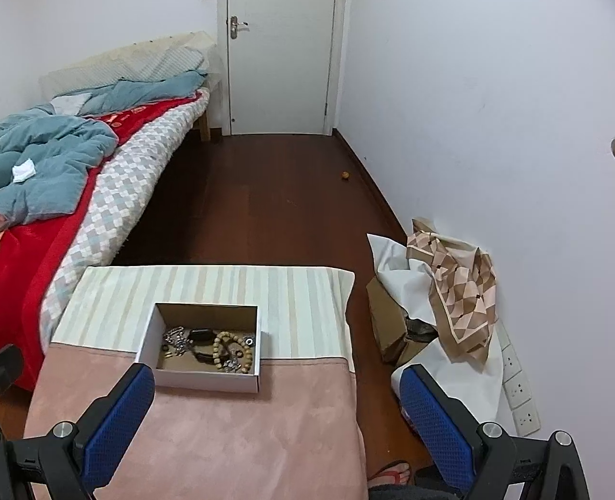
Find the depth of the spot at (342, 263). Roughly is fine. I'd estimate 131 cm.
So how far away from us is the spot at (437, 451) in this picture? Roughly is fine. The depth is 7 cm.
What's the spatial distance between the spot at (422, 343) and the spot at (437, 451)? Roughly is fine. Best guess: 82 cm.
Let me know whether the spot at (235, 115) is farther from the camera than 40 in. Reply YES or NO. YES
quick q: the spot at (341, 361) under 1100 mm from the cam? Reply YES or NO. YES
